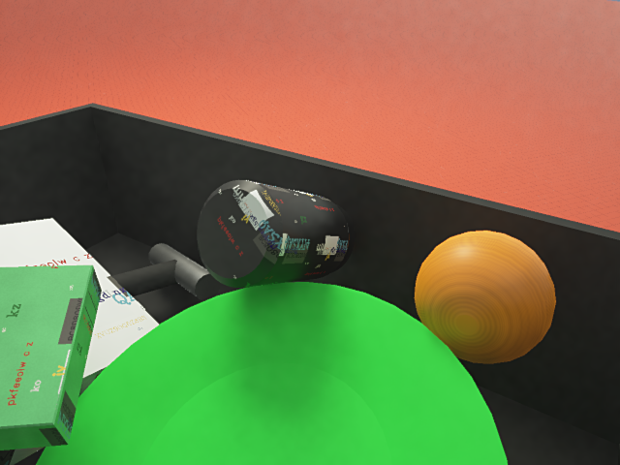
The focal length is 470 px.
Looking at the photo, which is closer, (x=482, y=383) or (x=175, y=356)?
(x=175, y=356)

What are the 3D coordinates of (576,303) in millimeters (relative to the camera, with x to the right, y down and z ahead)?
(188, 50, 330)

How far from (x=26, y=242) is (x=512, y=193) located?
672mm

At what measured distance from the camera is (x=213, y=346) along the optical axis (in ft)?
1.070

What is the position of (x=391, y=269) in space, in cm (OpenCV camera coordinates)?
(7.1, 3.2, 40.4)

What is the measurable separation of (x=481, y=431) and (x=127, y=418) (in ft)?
0.695

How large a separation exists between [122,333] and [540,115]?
1.103 metres

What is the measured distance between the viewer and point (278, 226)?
28.3 cm

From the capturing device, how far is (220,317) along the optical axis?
13.22 inches

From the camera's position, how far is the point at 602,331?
12.94 inches

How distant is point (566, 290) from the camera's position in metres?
0.330

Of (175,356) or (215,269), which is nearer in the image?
(215,269)

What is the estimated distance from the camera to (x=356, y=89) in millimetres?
1320

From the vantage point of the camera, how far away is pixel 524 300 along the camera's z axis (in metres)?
0.253

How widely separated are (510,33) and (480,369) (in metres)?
2.448

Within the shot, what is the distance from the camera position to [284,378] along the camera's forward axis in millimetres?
304

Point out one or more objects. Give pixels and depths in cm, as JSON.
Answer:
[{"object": "jar", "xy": [271, 234], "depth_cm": 28.1}]

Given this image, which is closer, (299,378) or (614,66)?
(299,378)
